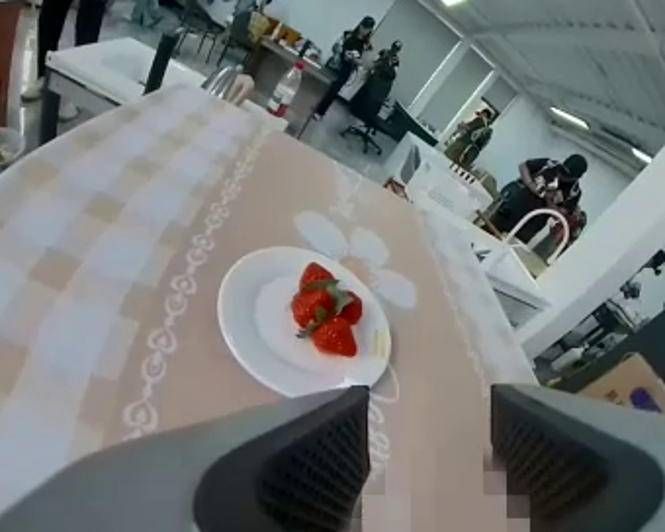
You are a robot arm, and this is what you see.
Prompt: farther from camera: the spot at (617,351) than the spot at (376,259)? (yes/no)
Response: yes

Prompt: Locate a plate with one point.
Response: (308,321)

